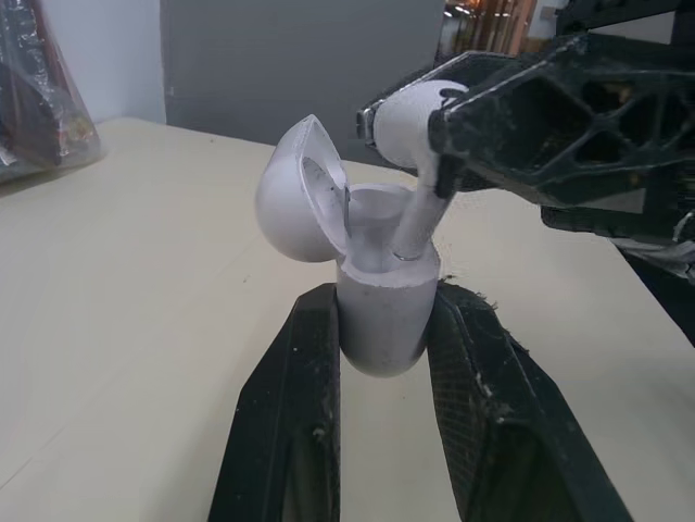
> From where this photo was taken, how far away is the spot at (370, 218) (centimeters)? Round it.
It's 8 cm away.
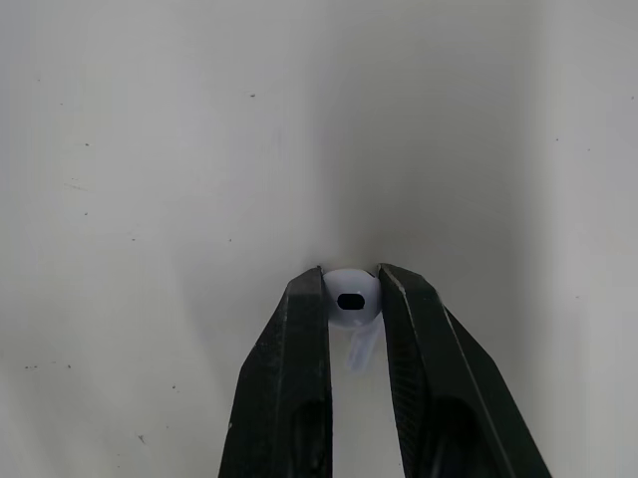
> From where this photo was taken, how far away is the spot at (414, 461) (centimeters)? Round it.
It's 7 cm away.
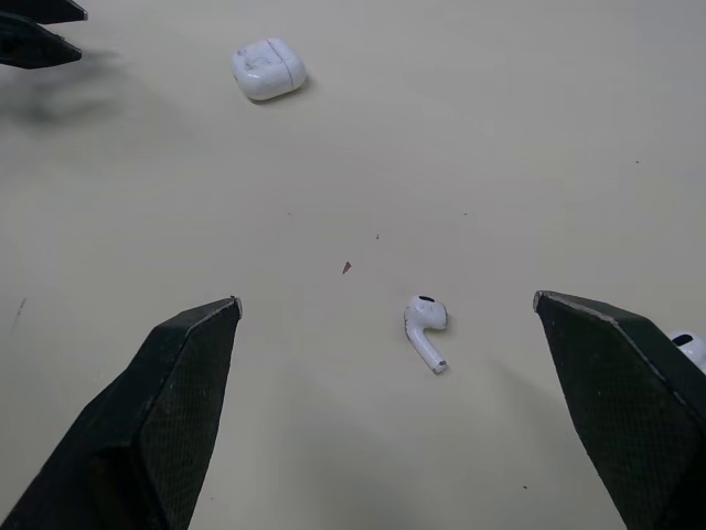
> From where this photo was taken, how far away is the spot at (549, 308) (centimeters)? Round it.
It's 10 cm away.
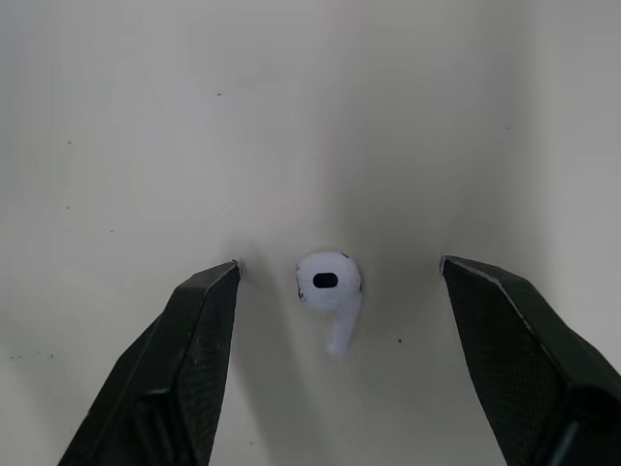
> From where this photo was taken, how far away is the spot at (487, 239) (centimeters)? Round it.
It's 10 cm away.
